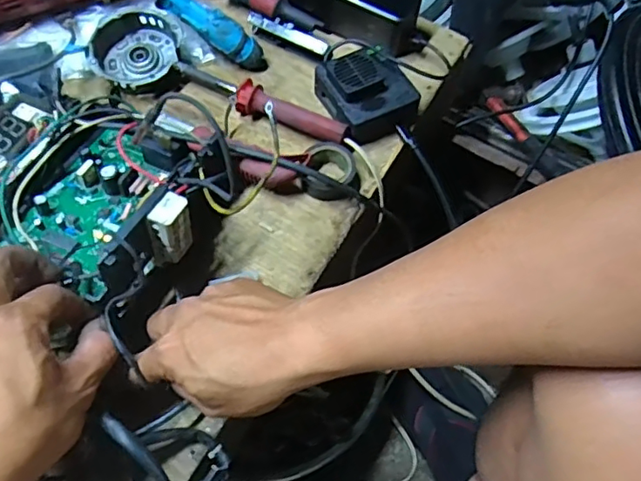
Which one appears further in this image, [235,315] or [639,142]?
[639,142]

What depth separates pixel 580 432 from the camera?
26.1 cm

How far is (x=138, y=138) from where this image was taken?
0.472m

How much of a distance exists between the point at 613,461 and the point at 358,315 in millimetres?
133

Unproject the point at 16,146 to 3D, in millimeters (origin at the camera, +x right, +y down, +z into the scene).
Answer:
(-263, -81, 493)

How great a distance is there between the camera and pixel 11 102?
52.0 centimetres

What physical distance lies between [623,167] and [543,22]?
0.523m

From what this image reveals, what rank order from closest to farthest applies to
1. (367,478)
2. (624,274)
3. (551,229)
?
1. (624,274)
2. (551,229)
3. (367,478)

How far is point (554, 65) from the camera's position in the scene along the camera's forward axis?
748 mm

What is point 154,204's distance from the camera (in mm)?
391

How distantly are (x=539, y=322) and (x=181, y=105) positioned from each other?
406mm

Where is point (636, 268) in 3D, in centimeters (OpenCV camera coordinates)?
(11.9, 1.1, 21.4)

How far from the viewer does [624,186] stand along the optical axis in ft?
0.739

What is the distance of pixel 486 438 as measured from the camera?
1.278 ft

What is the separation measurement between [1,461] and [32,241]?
0.649 feet

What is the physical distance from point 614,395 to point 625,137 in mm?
317

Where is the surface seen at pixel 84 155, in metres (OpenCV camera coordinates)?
(-0.198, -0.071, 0.479)

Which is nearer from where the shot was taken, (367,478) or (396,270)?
(396,270)

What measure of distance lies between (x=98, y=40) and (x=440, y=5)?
402 mm

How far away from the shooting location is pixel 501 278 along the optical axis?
0.820 ft

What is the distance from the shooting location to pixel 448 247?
11.04 inches

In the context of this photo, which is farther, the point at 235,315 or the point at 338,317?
the point at 235,315

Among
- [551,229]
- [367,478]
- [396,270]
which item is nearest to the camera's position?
[551,229]
